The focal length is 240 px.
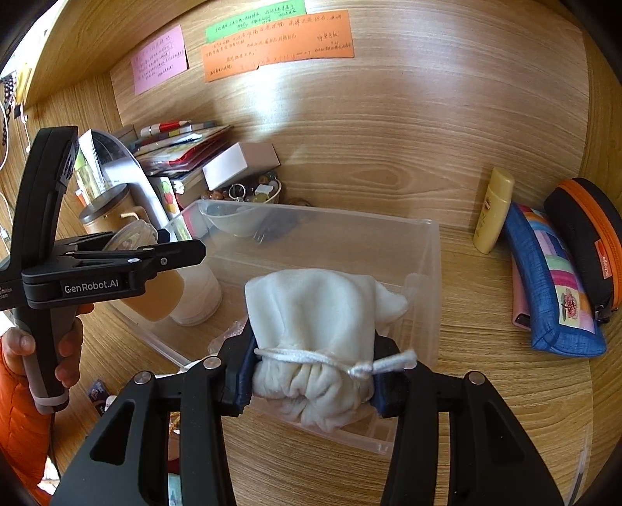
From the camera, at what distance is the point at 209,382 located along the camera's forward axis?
0.217 feet

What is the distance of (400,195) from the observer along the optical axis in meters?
0.284

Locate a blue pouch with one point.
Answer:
(552, 284)

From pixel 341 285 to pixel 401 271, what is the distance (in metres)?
0.133

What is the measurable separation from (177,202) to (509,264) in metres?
0.427

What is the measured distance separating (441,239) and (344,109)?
19.8 cm

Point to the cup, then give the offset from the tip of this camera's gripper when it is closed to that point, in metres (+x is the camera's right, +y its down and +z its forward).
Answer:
(171, 288), offset (-0.106, -0.013, 0.036)

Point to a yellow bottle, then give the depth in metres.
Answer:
(492, 210), 0.203 metres

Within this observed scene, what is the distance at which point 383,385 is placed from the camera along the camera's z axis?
71 mm

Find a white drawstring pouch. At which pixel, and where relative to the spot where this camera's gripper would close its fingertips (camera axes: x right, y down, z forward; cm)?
(315, 311), offset (0.2, -1.6, -3.6)

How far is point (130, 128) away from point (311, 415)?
53.5 cm

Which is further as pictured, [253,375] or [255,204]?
[255,204]

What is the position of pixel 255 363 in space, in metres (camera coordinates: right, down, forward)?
(-0.020, 0.041, 0.087)

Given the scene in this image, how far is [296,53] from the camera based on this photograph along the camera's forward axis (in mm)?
204

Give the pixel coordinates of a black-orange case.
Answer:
(587, 234)

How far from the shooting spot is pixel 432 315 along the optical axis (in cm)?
10.9

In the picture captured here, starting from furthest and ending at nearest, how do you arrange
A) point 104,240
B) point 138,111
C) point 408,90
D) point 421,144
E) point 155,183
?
point 138,111, point 155,183, point 421,144, point 408,90, point 104,240

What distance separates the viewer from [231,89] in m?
0.257

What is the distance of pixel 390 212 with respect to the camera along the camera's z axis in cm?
30.4

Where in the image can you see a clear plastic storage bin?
(428,249)

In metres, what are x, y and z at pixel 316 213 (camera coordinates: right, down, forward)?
(0.008, -0.039, 0.204)

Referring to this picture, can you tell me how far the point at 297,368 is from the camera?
81 millimetres

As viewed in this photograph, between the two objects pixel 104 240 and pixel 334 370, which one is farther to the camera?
pixel 104 240
